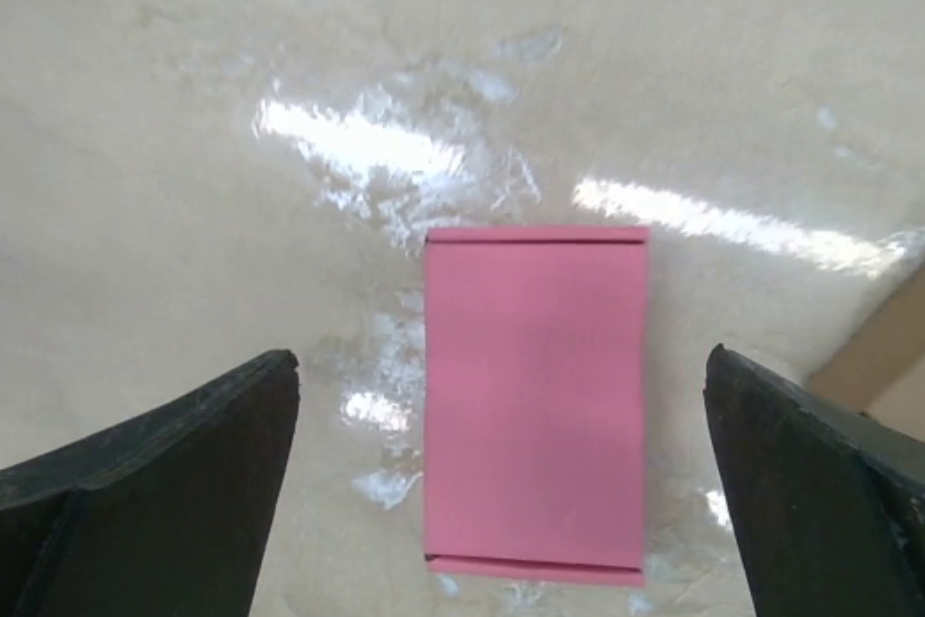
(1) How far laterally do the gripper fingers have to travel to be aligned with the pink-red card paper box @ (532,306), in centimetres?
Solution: right: 1.1cm
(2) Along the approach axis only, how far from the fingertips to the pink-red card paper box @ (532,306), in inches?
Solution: 2.9in
